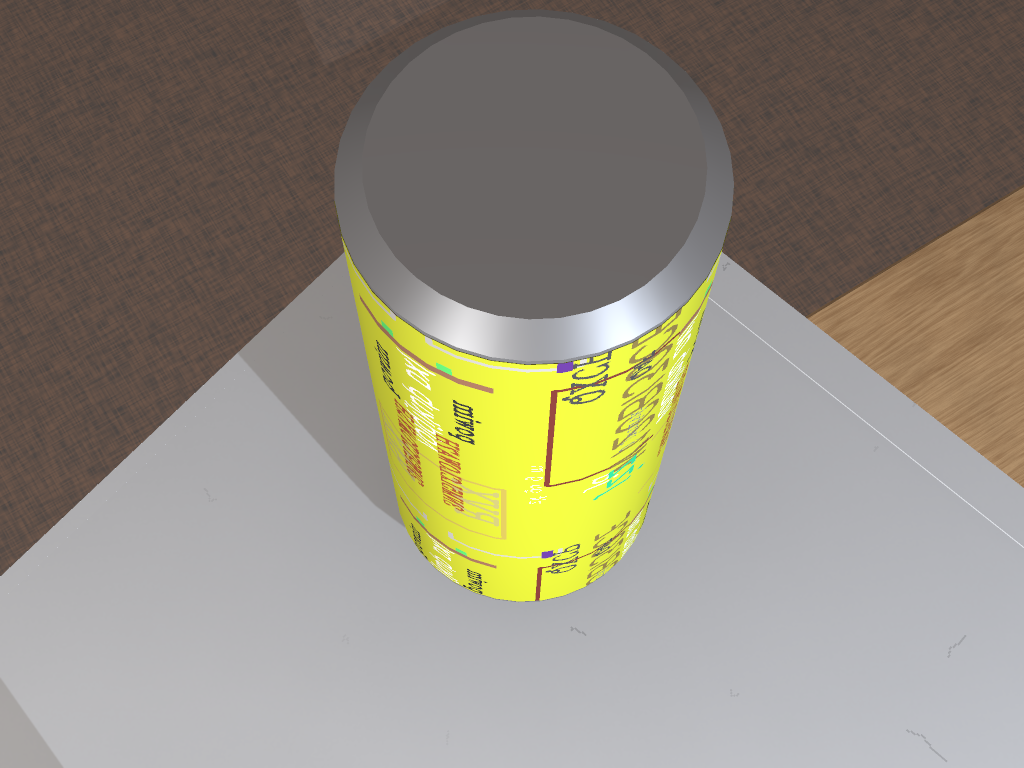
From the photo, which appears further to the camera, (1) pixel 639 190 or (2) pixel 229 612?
(2) pixel 229 612

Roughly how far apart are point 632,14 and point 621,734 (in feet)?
4.90

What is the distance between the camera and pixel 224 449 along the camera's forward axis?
33.0cm

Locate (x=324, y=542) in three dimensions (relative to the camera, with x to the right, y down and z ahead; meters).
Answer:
(-0.039, 0.033, 0.322)

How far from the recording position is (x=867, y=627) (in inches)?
12.45

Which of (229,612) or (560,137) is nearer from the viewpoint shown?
(560,137)

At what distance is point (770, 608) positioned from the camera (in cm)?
31.8

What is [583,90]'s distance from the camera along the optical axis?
20.7 cm

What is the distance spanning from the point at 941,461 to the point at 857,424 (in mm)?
19

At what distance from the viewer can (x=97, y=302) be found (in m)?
1.59

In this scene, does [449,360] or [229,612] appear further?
[229,612]

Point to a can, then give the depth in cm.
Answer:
[530,285], 19.6 cm

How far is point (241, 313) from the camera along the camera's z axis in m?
1.58

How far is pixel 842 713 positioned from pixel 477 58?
16.5cm

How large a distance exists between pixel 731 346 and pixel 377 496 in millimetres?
83

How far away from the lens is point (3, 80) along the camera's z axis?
66.31 inches

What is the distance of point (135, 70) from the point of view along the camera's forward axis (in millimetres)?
1690

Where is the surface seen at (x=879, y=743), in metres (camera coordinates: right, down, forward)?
(0.073, 0.071, 0.308)
